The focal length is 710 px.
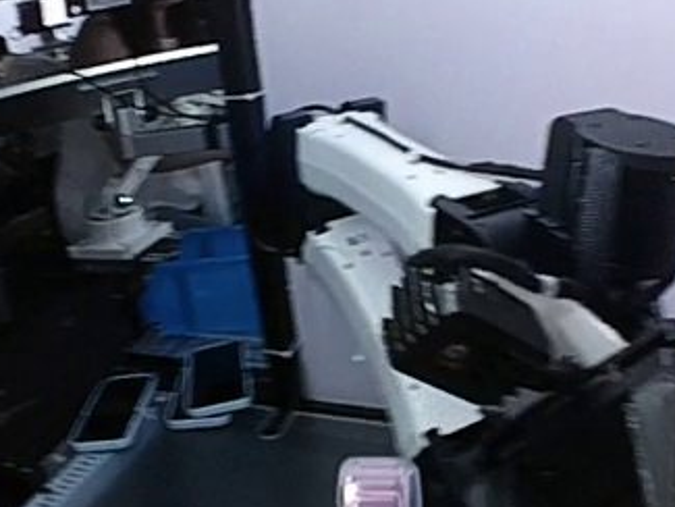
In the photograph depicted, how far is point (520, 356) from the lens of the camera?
0.219 metres

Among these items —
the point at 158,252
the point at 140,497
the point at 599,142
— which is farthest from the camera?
the point at 158,252

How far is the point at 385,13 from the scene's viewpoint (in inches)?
24.23

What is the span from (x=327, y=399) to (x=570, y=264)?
55.3 cm

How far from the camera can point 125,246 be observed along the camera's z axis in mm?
1268

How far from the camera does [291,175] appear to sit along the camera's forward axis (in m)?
0.542

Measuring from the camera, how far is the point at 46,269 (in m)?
3.605

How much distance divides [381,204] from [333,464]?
1.184 feet

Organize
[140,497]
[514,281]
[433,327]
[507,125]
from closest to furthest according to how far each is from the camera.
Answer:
[433,327] → [514,281] → [507,125] → [140,497]

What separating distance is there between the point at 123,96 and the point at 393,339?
71.0 cm

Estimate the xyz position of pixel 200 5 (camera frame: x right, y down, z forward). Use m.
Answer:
(-0.164, -0.295, 0.805)

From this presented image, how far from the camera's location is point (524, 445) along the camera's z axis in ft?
0.800

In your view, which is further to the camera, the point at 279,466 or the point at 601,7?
the point at 279,466

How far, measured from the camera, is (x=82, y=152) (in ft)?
4.171

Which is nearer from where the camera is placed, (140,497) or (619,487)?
(619,487)

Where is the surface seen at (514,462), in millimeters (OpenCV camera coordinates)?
(64, 75, 243)

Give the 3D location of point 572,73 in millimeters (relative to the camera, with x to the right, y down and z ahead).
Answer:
(198, -156, 574)

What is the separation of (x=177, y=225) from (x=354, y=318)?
2.979ft

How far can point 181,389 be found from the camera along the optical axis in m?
0.850

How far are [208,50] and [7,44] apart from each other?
11.248 ft

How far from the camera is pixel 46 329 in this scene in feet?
9.750

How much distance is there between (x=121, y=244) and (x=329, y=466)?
2.362ft

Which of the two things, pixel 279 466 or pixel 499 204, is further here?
pixel 279 466
